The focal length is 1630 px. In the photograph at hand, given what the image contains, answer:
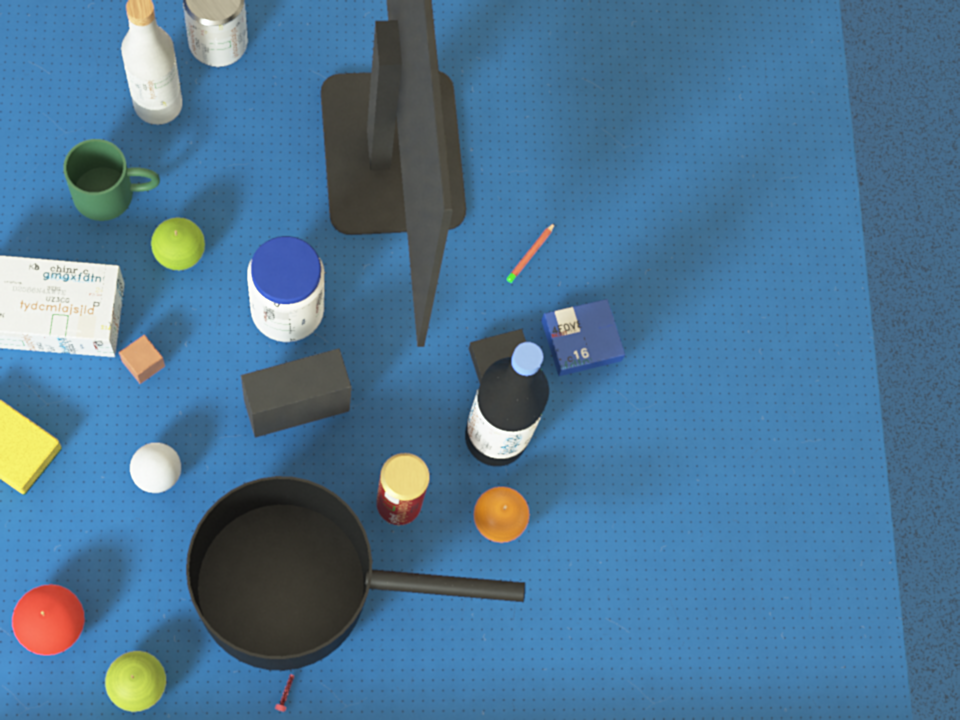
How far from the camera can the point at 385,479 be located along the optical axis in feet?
5.843

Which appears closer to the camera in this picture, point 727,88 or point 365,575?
point 365,575

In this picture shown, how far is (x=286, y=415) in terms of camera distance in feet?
6.142

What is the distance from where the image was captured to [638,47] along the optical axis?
84.07 inches

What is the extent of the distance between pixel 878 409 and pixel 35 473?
1011 mm

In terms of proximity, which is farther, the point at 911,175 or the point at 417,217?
the point at 911,175

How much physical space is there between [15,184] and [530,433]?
0.707 meters

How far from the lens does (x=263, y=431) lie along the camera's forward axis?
1.904 m

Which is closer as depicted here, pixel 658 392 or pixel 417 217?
pixel 417 217

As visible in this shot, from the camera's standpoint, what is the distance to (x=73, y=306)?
1.885 m

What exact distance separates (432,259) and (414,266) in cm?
20.5

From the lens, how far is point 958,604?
8.635 ft

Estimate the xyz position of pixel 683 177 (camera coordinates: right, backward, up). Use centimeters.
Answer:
(26.0, -208.2, 23.3)

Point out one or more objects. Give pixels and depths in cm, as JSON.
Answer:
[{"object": "ball", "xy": [155, 467], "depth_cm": 183.9}, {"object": "mug", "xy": [103, 179], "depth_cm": 199.8}]

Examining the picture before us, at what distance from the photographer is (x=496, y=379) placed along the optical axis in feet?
5.710

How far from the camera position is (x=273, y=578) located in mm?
1865

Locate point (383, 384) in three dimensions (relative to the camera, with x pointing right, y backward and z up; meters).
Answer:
(-0.116, -1.955, -0.029)

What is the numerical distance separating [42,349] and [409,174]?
0.496 meters
